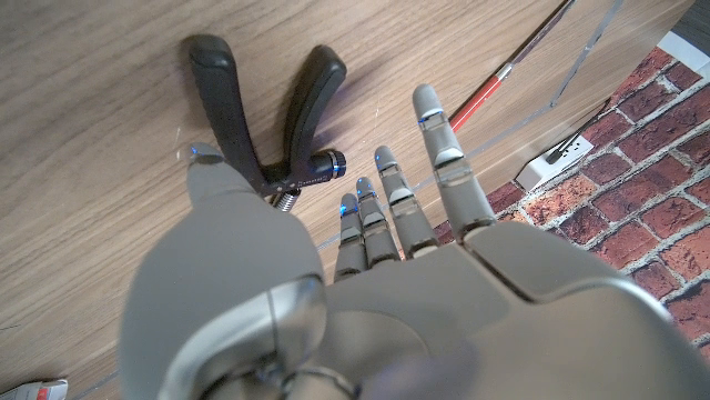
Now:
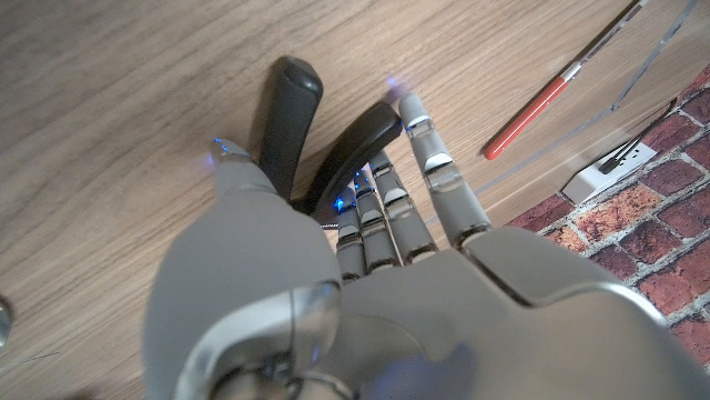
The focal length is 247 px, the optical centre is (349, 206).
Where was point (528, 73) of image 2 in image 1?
[466, 71]
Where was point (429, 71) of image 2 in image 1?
[371, 67]
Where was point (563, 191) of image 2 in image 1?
[516, 179]
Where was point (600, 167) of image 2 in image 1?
[547, 157]
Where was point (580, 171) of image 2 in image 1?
[531, 161]
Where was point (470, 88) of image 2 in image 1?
[412, 83]
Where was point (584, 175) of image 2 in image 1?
[533, 164]
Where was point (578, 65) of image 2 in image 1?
[509, 66]
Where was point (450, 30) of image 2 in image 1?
[386, 31]
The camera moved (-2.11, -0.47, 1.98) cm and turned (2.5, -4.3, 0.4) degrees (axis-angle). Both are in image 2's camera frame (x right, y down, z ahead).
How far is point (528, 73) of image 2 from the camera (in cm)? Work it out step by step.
In image 1: (466, 71)
Lens distortion: small, but non-square pixels can throw off triangulation
Estimated depth ≈ 18.5 cm
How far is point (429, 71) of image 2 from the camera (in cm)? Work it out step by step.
In image 1: (371, 67)
Lens distortion: small, but non-square pixels can throw off triangulation
Estimated depth ≈ 14.4 cm
